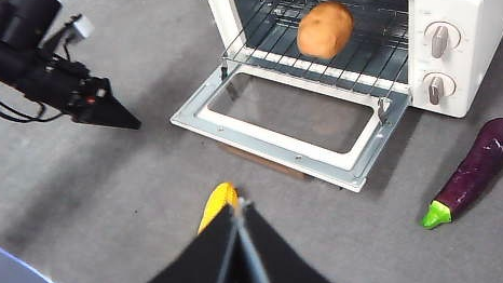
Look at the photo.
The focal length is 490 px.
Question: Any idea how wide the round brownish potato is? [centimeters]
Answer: 6.5 centimeters

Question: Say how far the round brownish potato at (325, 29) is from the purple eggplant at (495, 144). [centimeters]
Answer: 23.7 centimeters

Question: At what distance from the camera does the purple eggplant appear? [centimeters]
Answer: 55.1 centimeters

